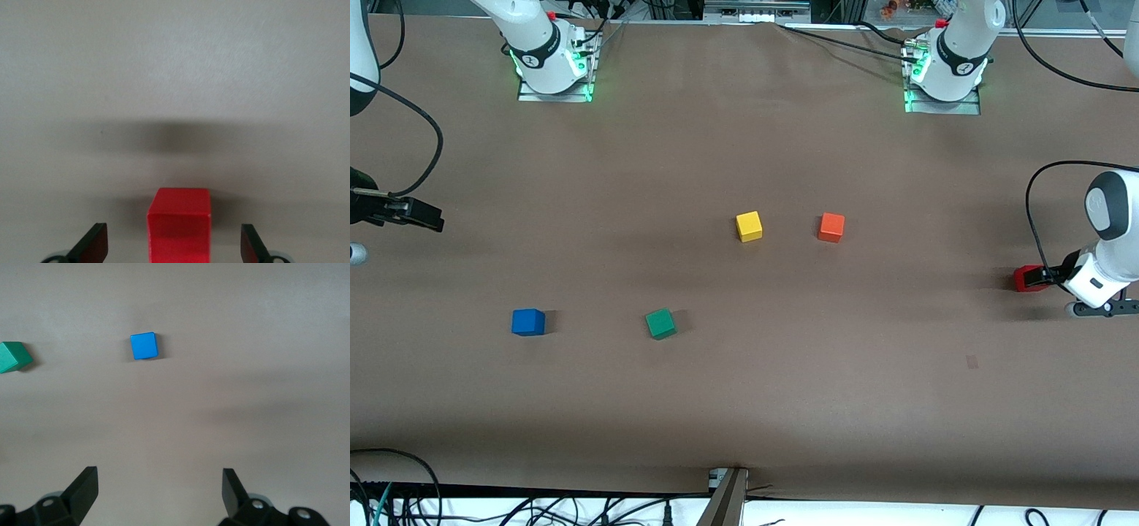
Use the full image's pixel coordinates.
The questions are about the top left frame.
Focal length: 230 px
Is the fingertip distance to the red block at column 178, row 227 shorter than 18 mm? Yep.
